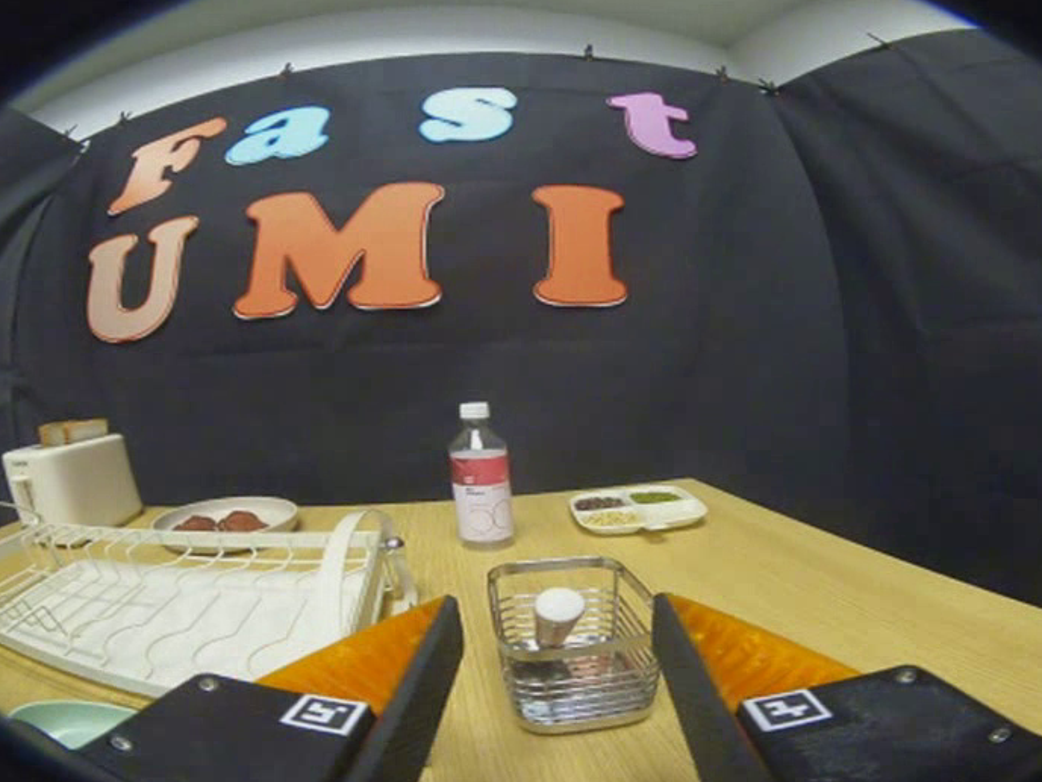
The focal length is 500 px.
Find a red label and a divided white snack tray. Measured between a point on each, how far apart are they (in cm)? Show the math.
Red label: pixel (485, 469), depth ≈ 49.3 cm
Divided white snack tray: pixel (632, 517), depth ≈ 55.8 cm
Gap across the image ≈ 17.6 cm
Depth gap = 55.8 - 49.3 = 6.5 cm
Straight-line distance = √(gap across the image² + depth gap²) = √(17.6² + 6.5²) = 18.8 cm
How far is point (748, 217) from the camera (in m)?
0.802
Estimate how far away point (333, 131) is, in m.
0.661
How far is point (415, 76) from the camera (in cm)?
67.1
